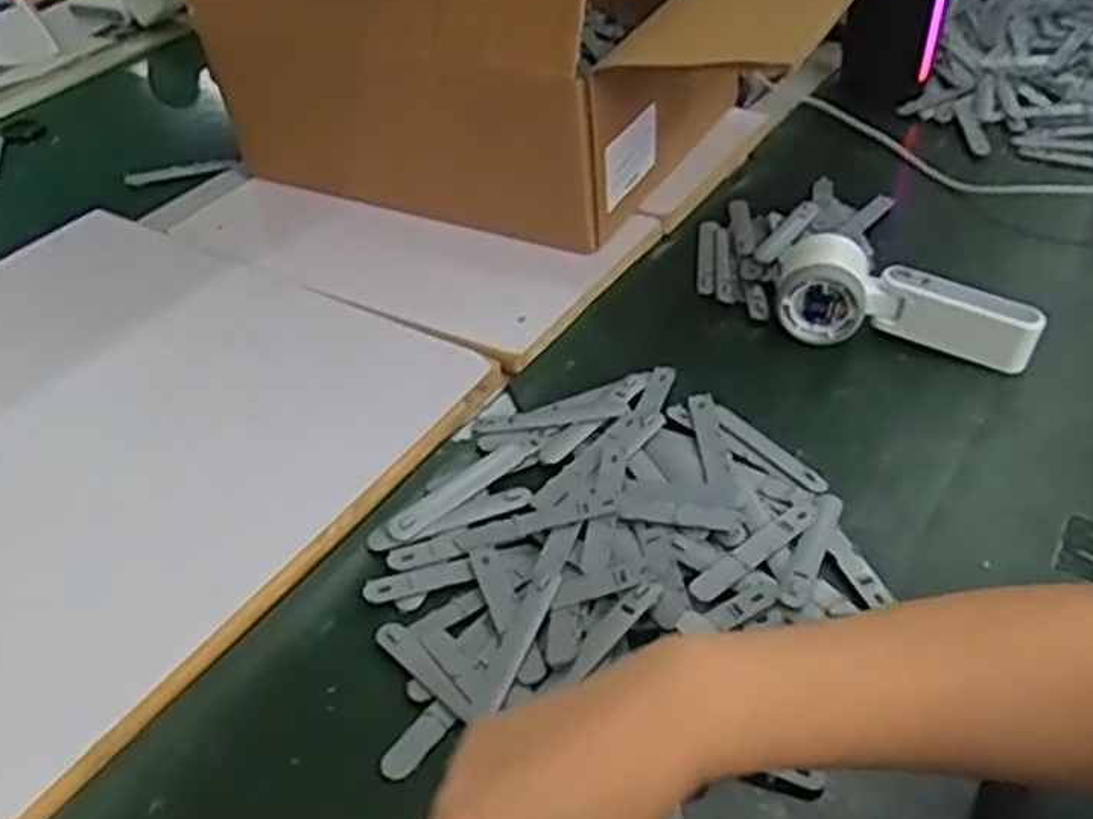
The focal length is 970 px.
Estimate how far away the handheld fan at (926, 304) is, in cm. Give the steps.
Opposite edges: (776, 271), (1026, 366)
True size ~ 17.7 cm
Size in pixels = sqrt((1026 - 776)**2 + (366 - 271)**2) = 267 px
Distance from the camera = focal length * true size / size in pixels = 970 * 17.7 / 267 = 64.3 cm
